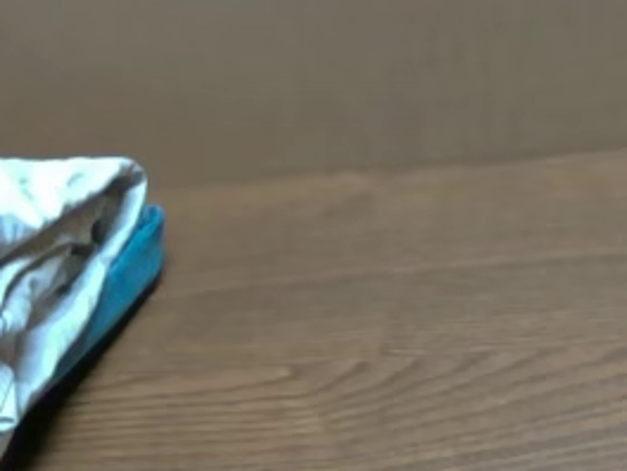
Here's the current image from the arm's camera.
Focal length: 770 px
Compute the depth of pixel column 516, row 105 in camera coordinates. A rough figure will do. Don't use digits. Fifty-eight centimetres
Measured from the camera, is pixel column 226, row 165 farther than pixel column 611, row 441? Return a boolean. True
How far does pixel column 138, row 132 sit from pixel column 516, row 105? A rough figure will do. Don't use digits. Thirty centimetres
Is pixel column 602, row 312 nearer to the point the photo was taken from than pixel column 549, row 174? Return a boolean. True
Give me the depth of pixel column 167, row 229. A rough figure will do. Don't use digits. Fifty-nine centimetres
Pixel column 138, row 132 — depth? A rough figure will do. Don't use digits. Sixty-four centimetres
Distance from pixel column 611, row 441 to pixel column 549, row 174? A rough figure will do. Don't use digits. Twenty-nine centimetres
